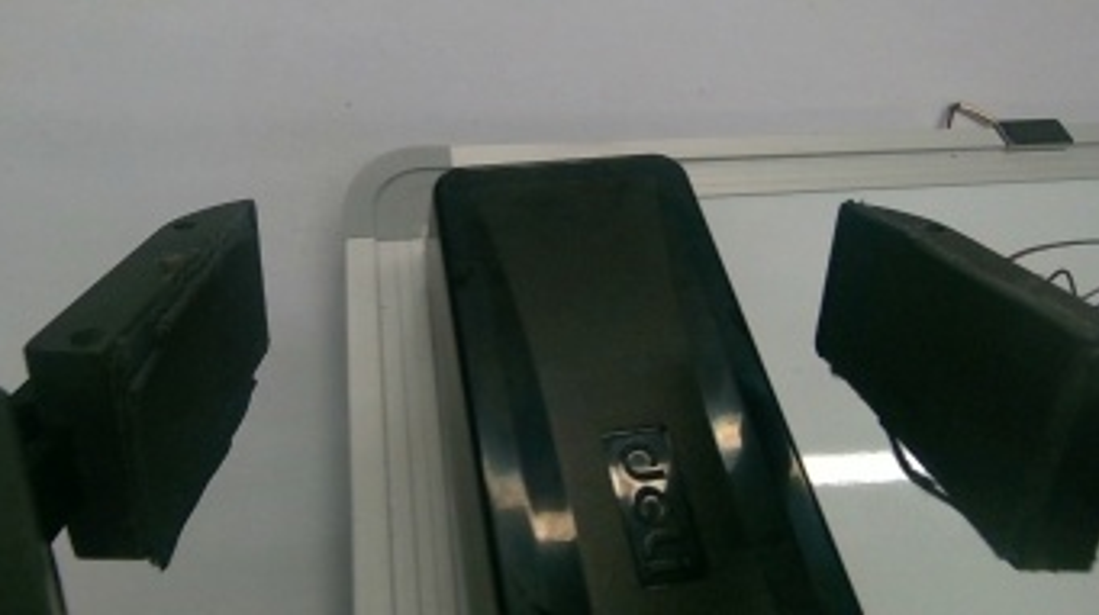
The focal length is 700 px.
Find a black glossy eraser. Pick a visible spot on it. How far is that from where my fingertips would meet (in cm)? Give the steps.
Where the fingertips would meet: at (533, 241), depth ~ 11.2 cm
Black glossy eraser: at (626, 387), depth ~ 10.9 cm
Forward = object depth - fingertip depth = 10.9 - 11.2 = -0.3 cm
Right of the fingertips ~ 1.4 cm
Down from the fingertips ~ 2.3 cm
Straight-line distance = sqrt(forward**2 + right**2 + down**2) = sqrt((-0.3)**2 + 1.4**2 + 2.3**2) = 2.7 cm
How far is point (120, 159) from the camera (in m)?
0.17
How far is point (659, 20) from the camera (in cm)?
21.8
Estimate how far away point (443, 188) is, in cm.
12.8
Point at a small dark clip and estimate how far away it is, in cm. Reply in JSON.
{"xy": [1029, 133], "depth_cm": 18.0}
